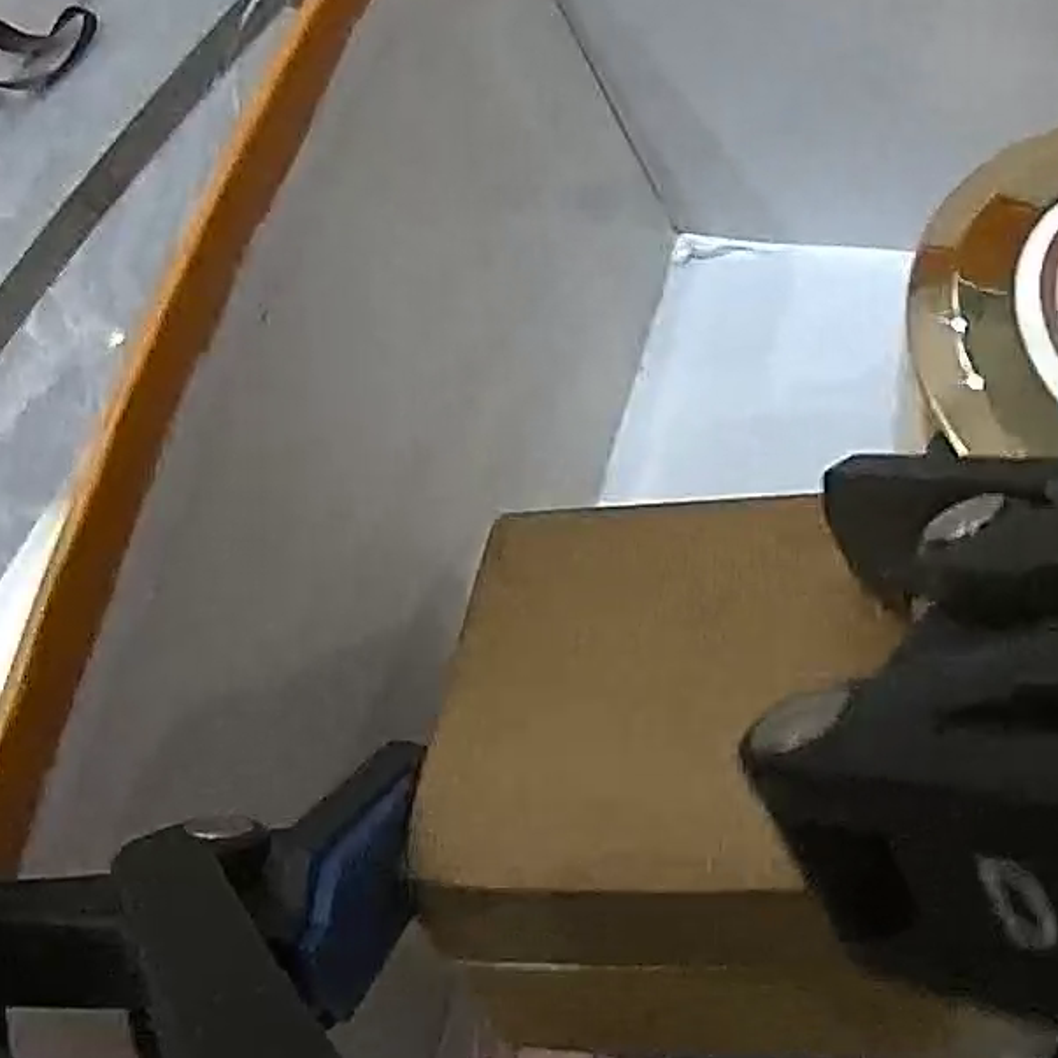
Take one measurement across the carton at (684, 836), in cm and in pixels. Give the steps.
Physical span: about 6.1 cm
Edge pixels: (660, 504), (700, 1057)
Span in pixels = sqrt((700 - 660)^2 + (1057 - 504)^2) = 554 px
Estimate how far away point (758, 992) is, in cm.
12.0
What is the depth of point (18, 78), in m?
1.02
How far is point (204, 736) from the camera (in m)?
0.14
